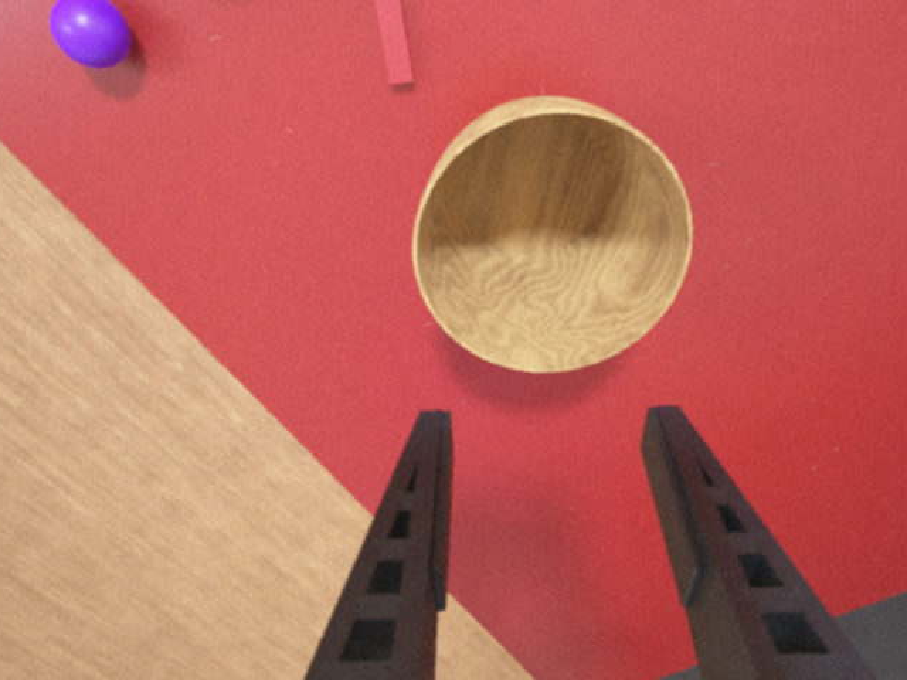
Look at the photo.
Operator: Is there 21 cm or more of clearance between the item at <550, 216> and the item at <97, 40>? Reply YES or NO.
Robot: NO
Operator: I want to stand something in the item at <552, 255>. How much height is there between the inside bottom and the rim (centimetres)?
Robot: 8
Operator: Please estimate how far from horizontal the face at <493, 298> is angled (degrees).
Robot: 81
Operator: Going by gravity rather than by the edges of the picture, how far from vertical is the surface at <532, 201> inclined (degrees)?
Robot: 90
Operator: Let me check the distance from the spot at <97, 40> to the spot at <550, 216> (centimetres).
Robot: 18
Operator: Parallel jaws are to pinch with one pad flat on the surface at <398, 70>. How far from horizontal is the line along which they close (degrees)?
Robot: 90
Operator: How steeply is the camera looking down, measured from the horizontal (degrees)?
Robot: 60
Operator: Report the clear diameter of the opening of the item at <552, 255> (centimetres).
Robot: 9
